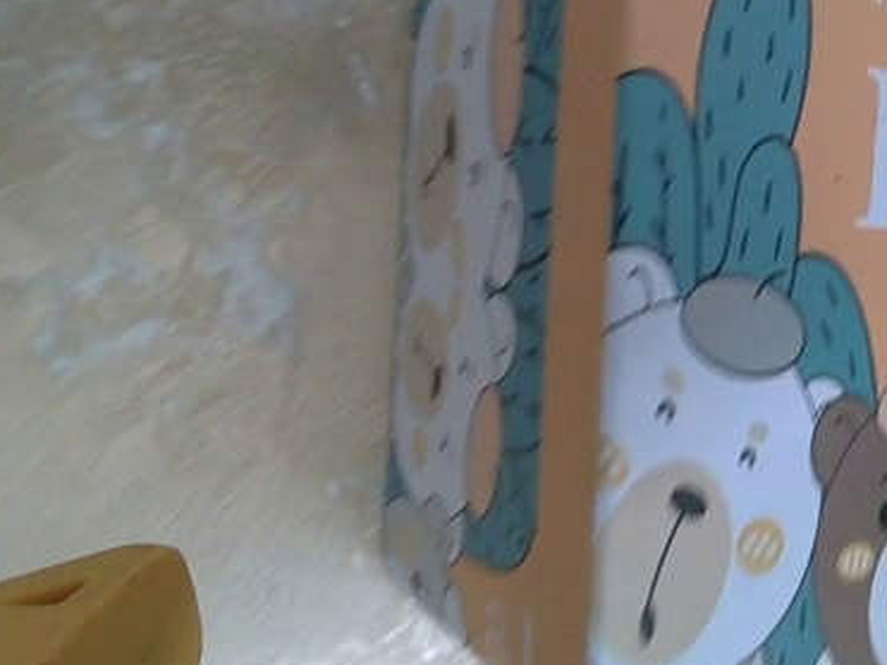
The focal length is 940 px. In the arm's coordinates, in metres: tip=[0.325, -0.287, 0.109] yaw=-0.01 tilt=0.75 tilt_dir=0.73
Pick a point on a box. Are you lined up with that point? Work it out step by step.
Box: pixel (816, 264)
Where the gripper would land if lowered straight down: (302, 441)
Offset right in the image ≈ 0.054 m
Offset up in the image ≈ 0.032 m
Image right, in the arm's axes = (cos(yaw), sin(yaw)) = (cos(-0.01), sin(-0.01)) = (1.000, -0.010)
Image up, in the arm's axes = (-sin(yaw), cos(yaw)) = (0.010, 1.000)
Move = offset right × image right + offset up × image up = 0.054 × (1.000, -0.010) + 0.032 × (0.010, 1.000) = (0.054, 0.031) m
Goal = tip + move = (0.325, -0.287) + (0.054, 0.031) = (0.379, -0.256) m
Length of the move = √(0.054² + 0.031²) = 0.062 m
Lined up (within 0.02 m)? 0.062 ≥ 0.02, so no
